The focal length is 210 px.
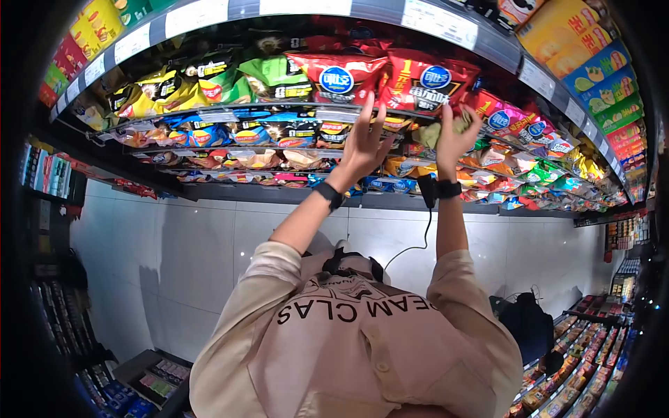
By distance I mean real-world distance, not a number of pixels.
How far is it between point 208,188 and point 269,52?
1.152 metres

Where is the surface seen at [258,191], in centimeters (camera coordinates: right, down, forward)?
(-53.4, -6.6, 121.8)

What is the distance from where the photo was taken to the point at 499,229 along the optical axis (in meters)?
1.648

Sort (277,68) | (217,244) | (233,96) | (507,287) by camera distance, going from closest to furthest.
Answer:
(277,68) < (233,96) < (217,244) < (507,287)

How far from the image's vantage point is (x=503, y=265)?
5.282ft

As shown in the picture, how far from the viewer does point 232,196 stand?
124.8 centimetres

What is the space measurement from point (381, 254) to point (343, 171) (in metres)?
1.276

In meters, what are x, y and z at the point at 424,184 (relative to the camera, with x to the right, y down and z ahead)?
(0.164, -0.038, 0.428)

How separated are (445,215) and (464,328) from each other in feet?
0.762

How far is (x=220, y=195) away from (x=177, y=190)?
1.080 ft

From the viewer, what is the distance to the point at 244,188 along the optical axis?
1.214m

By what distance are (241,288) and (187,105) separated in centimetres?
42.8

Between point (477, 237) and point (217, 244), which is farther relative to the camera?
point (477, 237)

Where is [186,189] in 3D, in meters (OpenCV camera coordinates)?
(-1.068, -0.087, 1.140)

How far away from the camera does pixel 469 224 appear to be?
1.575m

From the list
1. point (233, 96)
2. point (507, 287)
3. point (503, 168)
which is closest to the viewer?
point (233, 96)

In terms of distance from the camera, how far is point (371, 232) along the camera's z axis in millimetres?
1499

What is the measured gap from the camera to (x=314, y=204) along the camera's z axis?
1.224 feet

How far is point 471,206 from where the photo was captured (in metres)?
1.392

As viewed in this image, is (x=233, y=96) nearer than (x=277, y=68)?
No

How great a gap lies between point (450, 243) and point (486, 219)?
1.548 m

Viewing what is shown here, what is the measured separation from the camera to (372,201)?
134.2 centimetres
